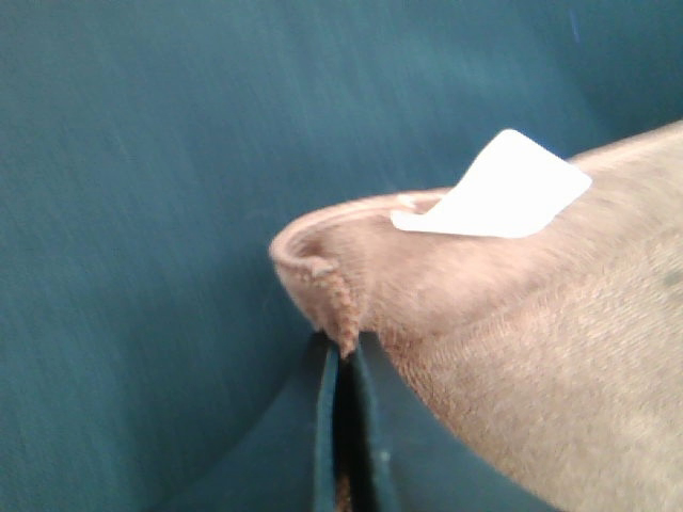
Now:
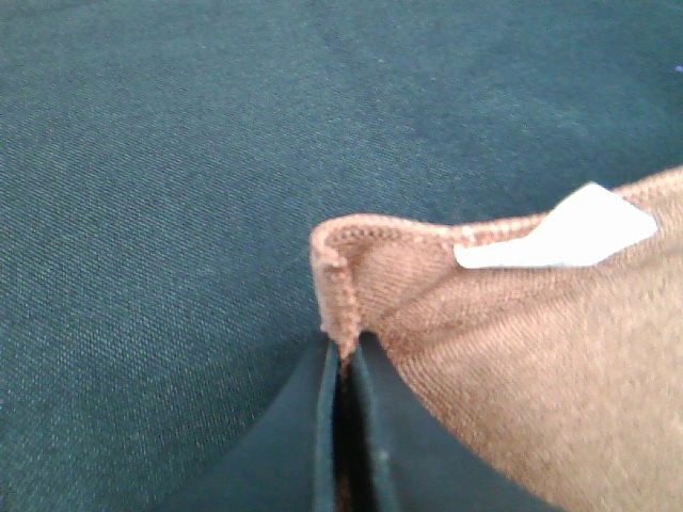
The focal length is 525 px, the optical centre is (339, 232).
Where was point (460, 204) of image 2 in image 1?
[378, 156]
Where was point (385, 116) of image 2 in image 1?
[319, 71]
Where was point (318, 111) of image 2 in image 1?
[258, 64]
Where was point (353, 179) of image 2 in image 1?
[290, 132]
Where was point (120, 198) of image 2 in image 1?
[80, 147]
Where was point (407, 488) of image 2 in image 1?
on the gripper
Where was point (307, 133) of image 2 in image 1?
[249, 86]
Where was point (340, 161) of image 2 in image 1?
[278, 114]
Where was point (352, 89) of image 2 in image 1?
[289, 42]
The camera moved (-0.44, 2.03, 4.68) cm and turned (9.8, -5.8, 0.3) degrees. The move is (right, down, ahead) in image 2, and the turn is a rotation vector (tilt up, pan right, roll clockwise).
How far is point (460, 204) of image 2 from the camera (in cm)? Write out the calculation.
In image 1: (378, 156)
Lens distortion: small
With the camera's turn undone = (378, 156) rotated by (-9.8, 5.8, -0.3) degrees = (431, 246)
Disparity in y = 246 - 204 = 42 px
Pixels from centre = 246 - 232 = 14 px
Depth = (focal length * move down - pixels from centre * move ahead) / disparity = (525 * 2.03 - 14 * 4.68) / 42 = (1065.75 - 65.52) / 42 = 1000.23 / 42 = 23.8 cm
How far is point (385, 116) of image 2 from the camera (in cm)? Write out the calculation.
In image 1: (319, 71)
Lens distortion: small
With the camera's turn undone = (319, 71) rotated by (-9.8, 5.8, -0.3) degrees = (372, 165)
Disparity in y = 165 - 116 = 49 px
Pixels from centre = 165 - 232 = -67 px
Depth = (focal length * move down - pixels from centre * move ahead) / disparity = (525 * 2.03 - (-67) * 4.68) / 49 = (1065.75 - (-313.56)) / 49 = 1379.31 / 49 = 28.1 cm
